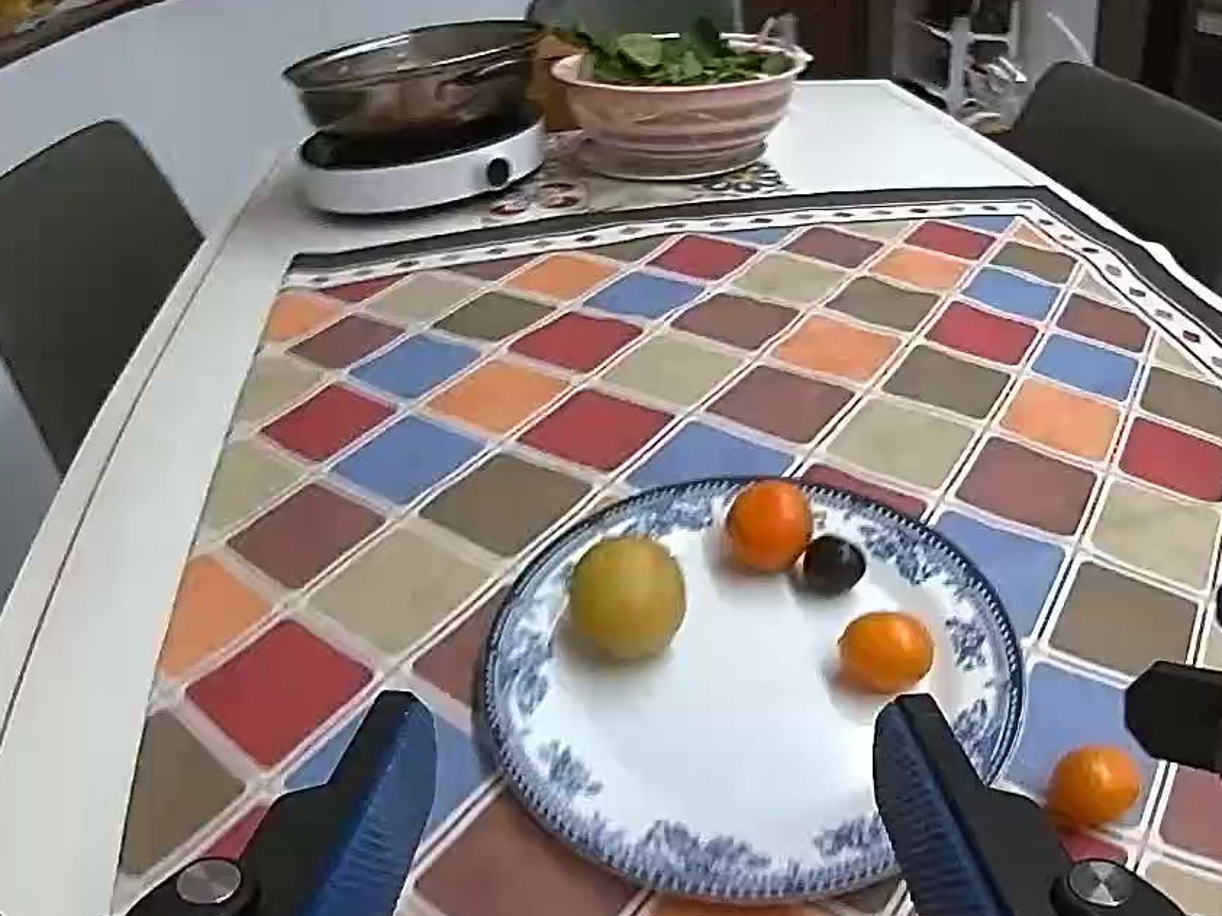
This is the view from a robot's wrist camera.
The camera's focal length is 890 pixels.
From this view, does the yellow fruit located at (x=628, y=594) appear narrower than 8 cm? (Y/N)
Y.
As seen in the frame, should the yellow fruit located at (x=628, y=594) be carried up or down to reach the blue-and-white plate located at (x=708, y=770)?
Down.
